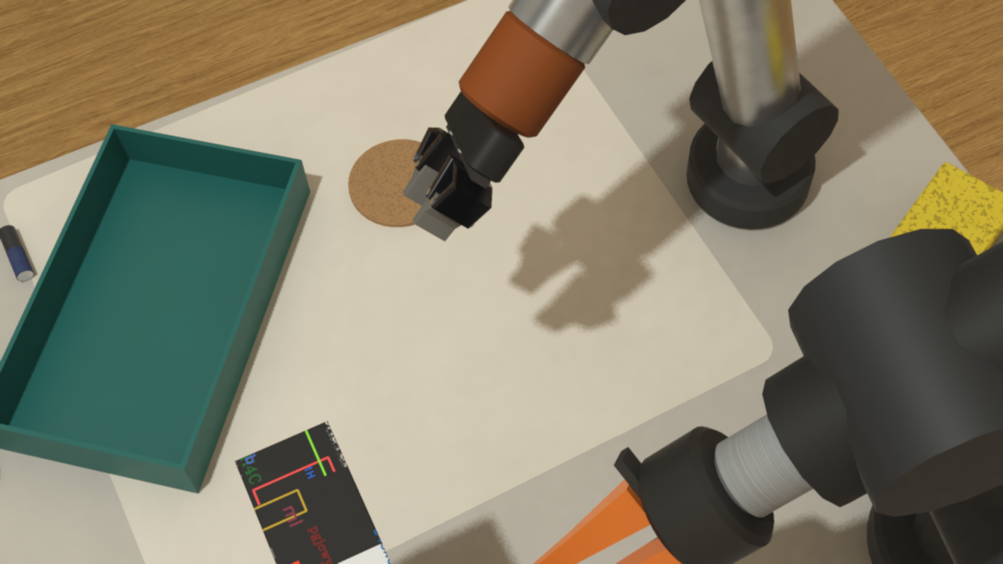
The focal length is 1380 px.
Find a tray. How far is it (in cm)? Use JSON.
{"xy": [150, 307], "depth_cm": 111.6}
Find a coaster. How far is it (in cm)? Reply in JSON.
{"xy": [385, 183], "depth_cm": 116.7}
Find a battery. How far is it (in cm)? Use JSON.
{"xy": [16, 253], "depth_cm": 113.2}
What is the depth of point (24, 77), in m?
2.42
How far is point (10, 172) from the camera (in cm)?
232.5
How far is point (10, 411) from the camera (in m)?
1.07
